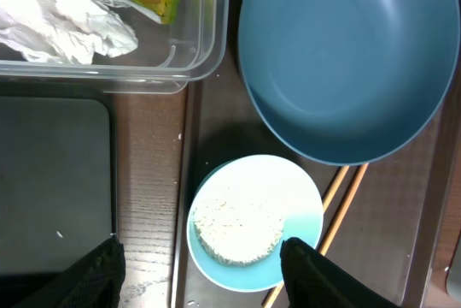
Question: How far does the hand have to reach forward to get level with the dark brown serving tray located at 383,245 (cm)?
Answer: Approx. 17.0 cm.

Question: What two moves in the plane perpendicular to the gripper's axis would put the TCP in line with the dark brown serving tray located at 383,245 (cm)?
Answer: Right: 21.2 cm, then down: 16.2 cm.

